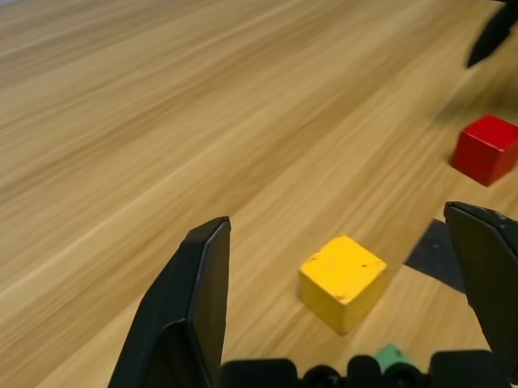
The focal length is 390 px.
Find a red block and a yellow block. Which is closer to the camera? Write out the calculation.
Red block: at (490, 146), depth ≈ 30.4 cm
Yellow block: at (342, 283), depth ≈ 22.4 cm
Compare the depths: 22.4 < 30.4
Closer: yellow block
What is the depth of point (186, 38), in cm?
55.9
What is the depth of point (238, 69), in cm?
49.0
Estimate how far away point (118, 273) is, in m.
0.283
